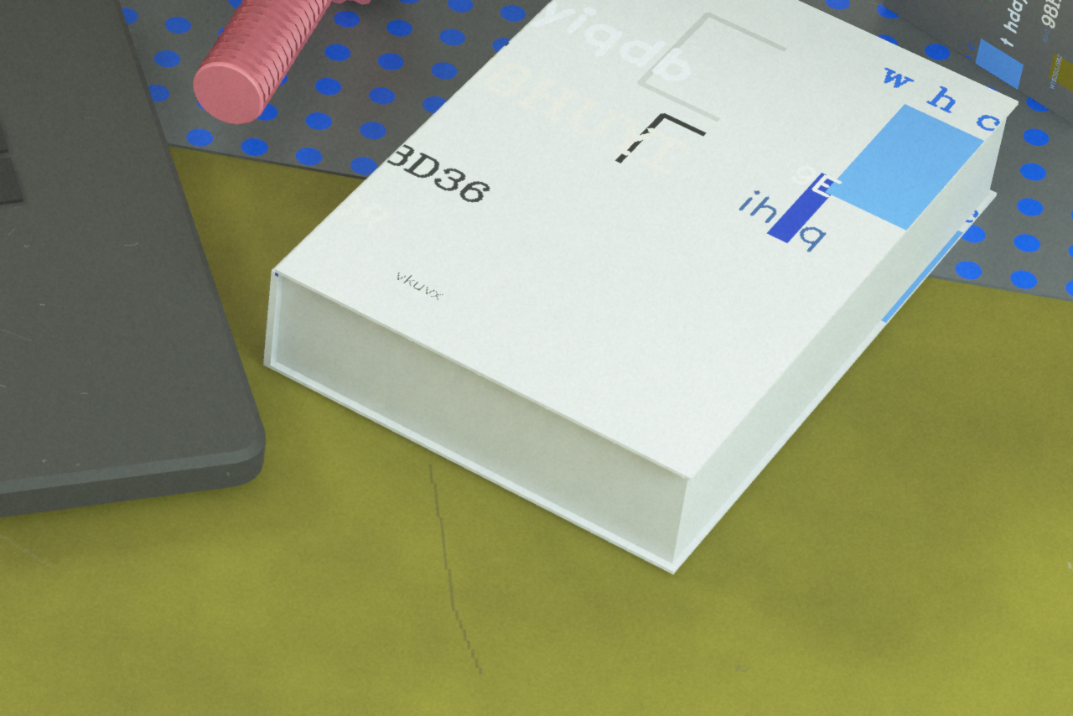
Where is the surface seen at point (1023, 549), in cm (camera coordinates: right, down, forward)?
(11.8, 4.6, 106.3)

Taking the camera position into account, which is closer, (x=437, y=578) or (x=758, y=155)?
(x=437, y=578)

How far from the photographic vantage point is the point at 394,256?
41.93 inches

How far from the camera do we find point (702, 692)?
1018 millimetres

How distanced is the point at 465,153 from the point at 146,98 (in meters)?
0.091

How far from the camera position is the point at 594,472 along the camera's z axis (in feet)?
3.414

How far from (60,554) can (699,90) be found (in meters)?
0.213

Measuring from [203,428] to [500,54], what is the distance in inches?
5.60

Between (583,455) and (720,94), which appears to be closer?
(583,455)

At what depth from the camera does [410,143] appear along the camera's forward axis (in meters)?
1.096

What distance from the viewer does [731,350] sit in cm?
105.4

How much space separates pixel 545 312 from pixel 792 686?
0.110 metres

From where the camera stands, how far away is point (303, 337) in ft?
3.508

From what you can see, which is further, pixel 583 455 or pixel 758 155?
pixel 758 155

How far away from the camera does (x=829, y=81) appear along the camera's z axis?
1131 millimetres

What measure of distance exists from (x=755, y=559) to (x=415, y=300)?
0.103m

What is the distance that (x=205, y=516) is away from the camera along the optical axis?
104.2cm

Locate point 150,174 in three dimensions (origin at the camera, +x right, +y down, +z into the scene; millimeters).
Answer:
(-97, -46, 1108)

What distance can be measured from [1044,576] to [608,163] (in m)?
0.151

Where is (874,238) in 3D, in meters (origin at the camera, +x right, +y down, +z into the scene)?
(0.084, -0.030, 1.088)

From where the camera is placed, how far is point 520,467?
41.49 inches
